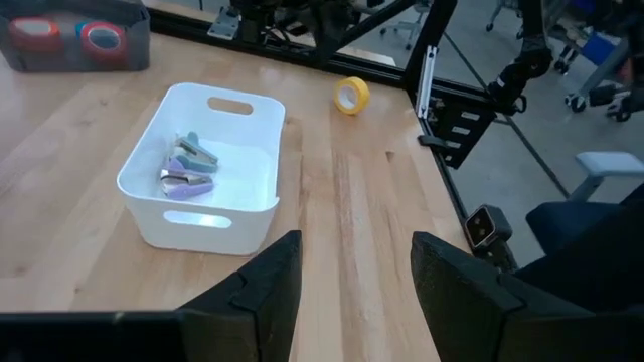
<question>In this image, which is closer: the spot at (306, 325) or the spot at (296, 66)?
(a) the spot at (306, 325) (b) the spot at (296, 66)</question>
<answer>a</answer>
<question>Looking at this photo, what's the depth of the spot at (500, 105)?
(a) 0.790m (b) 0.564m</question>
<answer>a</answer>
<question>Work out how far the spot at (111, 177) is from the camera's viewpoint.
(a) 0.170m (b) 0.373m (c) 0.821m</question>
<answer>b</answer>
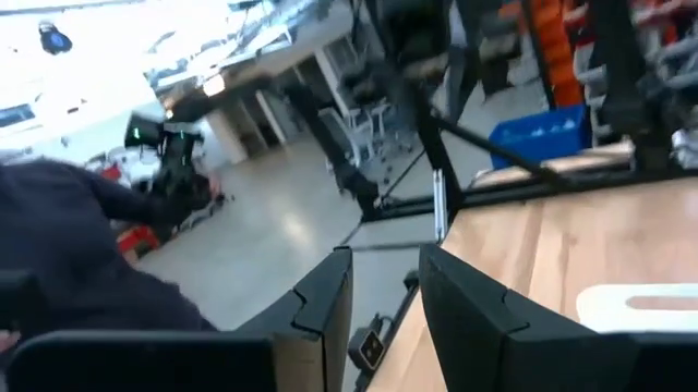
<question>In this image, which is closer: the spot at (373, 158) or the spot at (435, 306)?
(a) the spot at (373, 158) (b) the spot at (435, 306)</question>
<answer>b</answer>
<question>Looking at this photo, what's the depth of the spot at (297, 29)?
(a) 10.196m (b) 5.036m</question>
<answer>b</answer>
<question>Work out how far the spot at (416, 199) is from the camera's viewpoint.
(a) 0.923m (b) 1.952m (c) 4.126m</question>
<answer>a</answer>
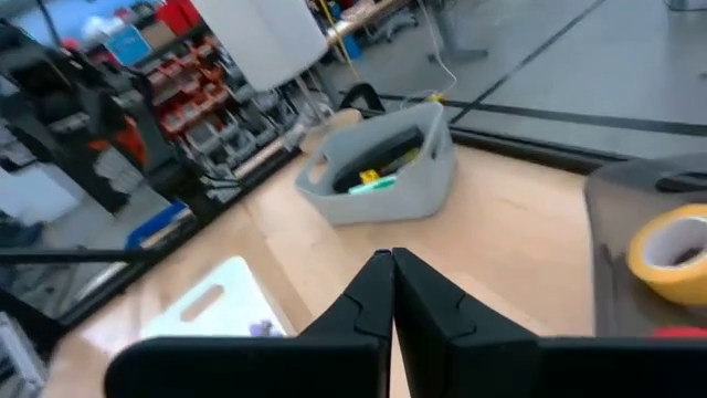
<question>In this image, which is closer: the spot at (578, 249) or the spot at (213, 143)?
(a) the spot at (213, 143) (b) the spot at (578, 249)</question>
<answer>b</answer>
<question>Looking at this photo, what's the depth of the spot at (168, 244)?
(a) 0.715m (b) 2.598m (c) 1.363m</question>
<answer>a</answer>
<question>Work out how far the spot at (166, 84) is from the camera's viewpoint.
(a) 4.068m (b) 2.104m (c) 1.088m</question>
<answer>b</answer>
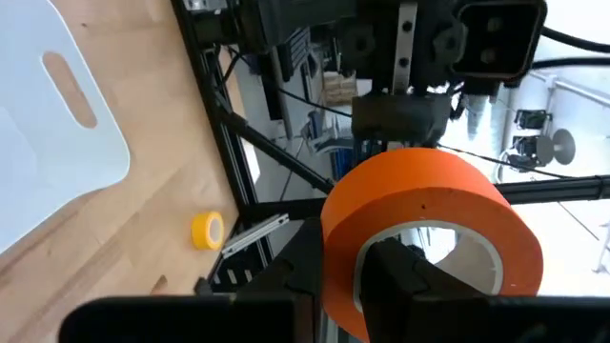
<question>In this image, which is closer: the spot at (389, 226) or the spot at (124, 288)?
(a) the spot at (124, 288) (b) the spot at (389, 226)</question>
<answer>b</answer>
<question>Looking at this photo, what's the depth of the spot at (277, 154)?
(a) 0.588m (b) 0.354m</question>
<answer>a</answer>
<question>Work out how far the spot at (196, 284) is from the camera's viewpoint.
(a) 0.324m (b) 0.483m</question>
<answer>b</answer>
